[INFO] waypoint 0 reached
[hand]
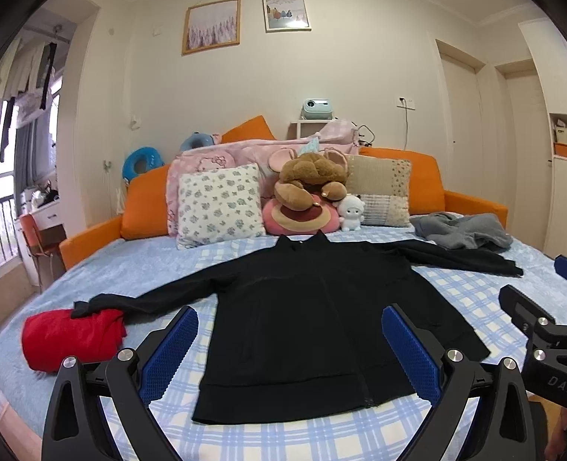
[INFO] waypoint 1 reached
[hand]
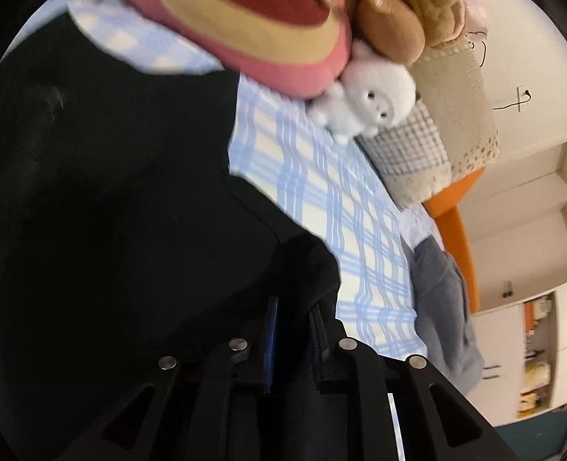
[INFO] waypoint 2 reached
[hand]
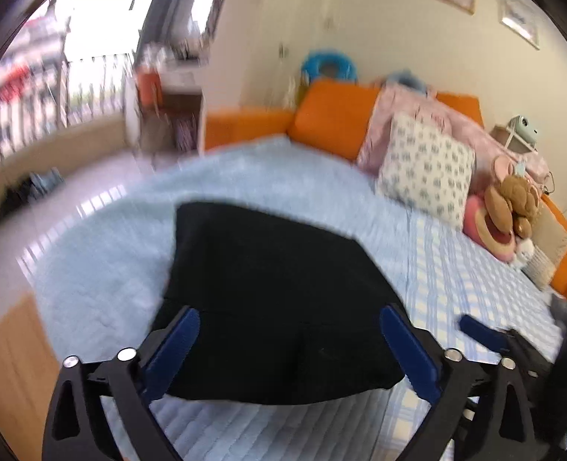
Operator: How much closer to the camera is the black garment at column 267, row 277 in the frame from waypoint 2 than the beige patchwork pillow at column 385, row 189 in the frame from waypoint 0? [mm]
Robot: 840 mm
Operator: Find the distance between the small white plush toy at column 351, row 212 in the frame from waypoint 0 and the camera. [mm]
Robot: 1020 mm
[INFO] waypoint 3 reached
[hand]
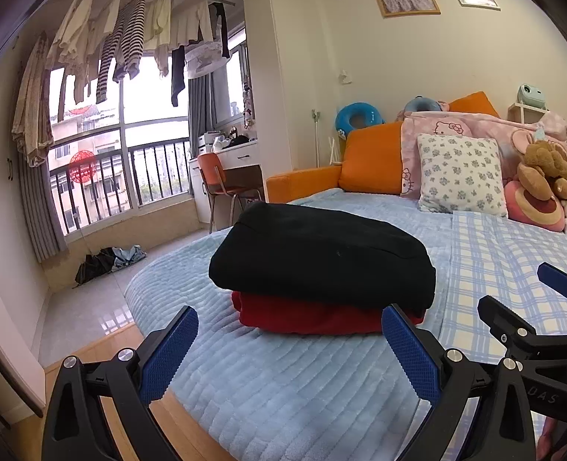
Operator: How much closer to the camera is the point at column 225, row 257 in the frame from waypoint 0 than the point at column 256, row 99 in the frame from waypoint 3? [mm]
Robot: 584 mm
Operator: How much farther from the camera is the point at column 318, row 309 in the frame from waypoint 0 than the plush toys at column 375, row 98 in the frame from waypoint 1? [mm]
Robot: 165 mm
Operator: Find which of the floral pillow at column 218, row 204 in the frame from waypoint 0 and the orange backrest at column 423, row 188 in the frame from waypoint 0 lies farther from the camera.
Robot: The orange backrest
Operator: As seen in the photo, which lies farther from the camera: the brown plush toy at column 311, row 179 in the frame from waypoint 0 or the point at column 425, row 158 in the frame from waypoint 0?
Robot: The point at column 425, row 158 in the frame from waypoint 0
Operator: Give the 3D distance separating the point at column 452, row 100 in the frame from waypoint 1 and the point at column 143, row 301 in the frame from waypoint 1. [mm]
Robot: 492 mm
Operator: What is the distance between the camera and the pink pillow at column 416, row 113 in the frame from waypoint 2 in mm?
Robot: 798 mm
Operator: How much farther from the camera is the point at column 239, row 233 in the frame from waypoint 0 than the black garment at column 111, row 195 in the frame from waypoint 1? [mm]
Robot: 876 mm
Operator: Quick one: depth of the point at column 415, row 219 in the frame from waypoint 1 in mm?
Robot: 603 mm
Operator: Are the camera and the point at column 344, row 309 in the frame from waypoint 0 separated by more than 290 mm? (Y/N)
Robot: Y
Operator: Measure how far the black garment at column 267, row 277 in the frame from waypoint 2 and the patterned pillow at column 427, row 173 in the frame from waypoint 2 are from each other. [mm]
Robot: 776 mm
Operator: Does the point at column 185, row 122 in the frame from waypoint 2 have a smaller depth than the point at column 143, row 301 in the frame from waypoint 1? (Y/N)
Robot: N
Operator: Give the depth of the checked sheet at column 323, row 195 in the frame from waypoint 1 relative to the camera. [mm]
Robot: 225 mm
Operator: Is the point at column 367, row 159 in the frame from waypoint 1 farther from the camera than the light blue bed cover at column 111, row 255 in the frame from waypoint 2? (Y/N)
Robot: Y
